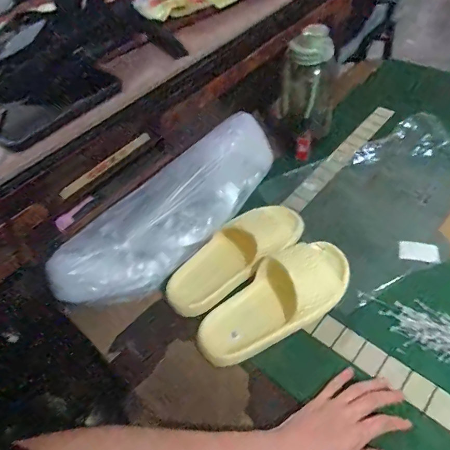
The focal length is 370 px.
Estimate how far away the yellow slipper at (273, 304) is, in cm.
51.1
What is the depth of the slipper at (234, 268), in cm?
57.1
